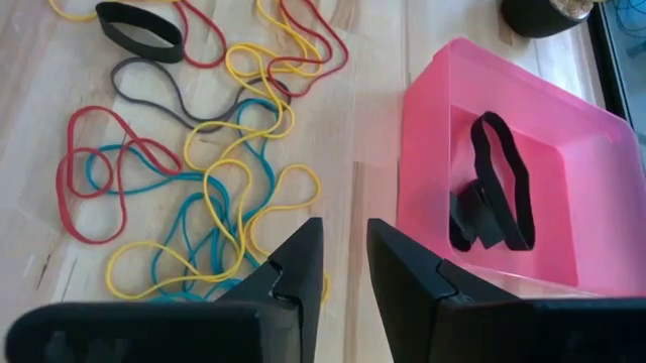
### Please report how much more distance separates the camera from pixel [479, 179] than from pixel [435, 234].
Estimated 76 mm.

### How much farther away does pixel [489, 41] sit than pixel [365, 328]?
157 mm behind.

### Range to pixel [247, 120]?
Its depth is about 246 mm.

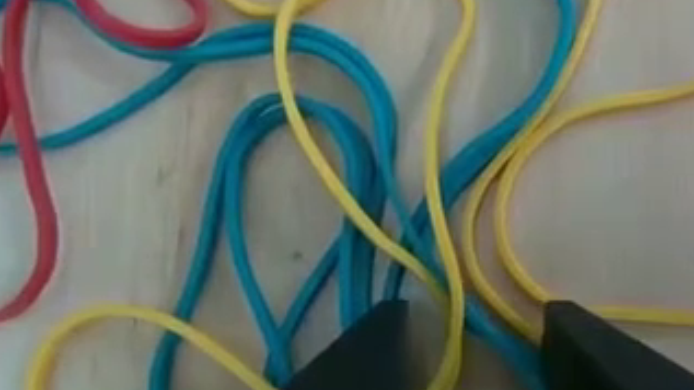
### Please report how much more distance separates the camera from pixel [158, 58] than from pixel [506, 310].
Estimated 21 mm.

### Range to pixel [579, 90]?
Its depth is about 114 mm.

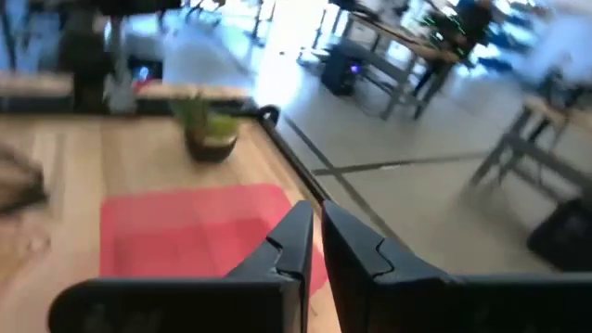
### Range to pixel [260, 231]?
Its depth is about 495 mm.

